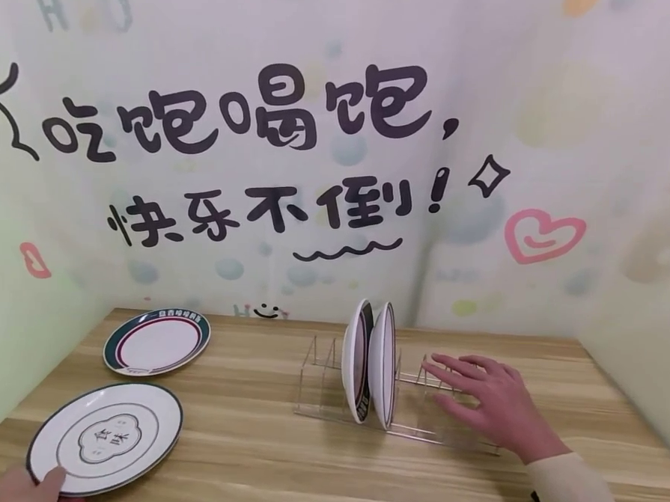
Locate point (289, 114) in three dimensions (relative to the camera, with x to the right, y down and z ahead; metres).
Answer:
(-0.070, -0.229, 0.535)

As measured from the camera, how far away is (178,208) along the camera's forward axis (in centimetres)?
61.5

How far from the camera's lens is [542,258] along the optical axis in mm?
676

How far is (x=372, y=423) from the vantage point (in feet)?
1.87

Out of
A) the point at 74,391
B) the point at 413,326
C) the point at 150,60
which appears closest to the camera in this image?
the point at 150,60

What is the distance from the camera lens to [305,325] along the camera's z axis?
0.77 m

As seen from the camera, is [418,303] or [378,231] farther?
[418,303]

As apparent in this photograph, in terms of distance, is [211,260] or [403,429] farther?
[211,260]

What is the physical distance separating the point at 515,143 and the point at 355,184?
0.843 ft

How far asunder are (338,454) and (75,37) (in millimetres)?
755

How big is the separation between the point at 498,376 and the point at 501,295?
0.24 m

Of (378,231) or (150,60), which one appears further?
(378,231)

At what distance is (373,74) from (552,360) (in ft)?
2.13

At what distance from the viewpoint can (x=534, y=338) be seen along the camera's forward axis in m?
0.77

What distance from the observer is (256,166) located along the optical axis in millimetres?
584

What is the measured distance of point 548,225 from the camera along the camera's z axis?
651mm

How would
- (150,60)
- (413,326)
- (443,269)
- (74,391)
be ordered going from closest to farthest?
(150,60) → (74,391) → (443,269) → (413,326)

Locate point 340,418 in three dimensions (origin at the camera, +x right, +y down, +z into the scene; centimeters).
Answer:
(0.8, 29.0, 56.9)

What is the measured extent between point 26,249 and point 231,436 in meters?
0.48

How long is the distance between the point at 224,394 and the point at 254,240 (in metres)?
0.30

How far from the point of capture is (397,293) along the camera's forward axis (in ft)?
2.42

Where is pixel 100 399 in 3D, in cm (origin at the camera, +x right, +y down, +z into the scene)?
(-37.4, 26.2, 53.7)

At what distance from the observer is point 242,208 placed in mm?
632
